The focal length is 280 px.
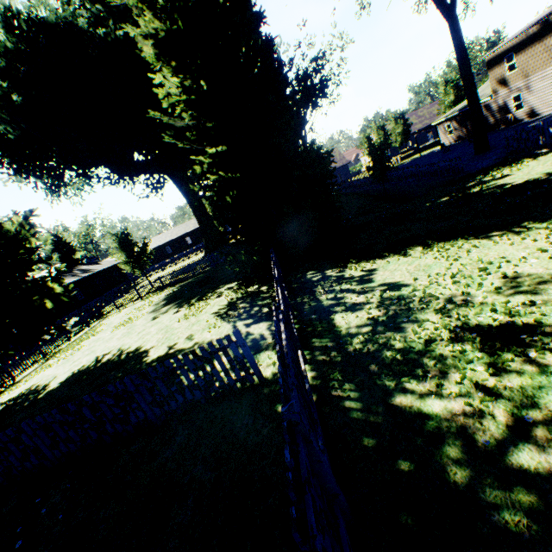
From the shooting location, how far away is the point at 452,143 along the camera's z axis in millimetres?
36375

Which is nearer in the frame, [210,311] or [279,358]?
[279,358]

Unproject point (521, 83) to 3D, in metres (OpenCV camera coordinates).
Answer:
(22.41, -17.60, 25.20)

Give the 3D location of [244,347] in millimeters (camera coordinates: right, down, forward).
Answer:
(-642, 1452, 5633)

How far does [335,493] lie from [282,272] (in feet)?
34.5

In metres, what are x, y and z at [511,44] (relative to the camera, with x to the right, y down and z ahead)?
(21.00, -20.69, 24.66)

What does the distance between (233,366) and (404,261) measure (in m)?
5.99

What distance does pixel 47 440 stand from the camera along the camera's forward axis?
6.00m

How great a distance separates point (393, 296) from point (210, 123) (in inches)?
416

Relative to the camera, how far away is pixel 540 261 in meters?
5.60

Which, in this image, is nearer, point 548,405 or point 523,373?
point 548,405

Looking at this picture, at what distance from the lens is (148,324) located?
1536 centimetres

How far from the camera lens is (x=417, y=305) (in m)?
6.02

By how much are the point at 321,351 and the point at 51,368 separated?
677 inches

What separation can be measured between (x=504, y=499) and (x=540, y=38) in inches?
1377

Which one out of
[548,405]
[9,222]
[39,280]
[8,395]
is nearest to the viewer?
[548,405]

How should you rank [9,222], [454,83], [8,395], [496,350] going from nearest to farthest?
[496,350] → [9,222] → [8,395] → [454,83]

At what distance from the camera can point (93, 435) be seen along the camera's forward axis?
19.7 ft

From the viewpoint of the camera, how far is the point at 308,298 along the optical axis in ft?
29.2

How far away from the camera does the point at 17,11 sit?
1903cm

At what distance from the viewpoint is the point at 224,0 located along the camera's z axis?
70.0 ft

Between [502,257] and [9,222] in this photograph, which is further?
[9,222]

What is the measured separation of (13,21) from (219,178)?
2117 centimetres
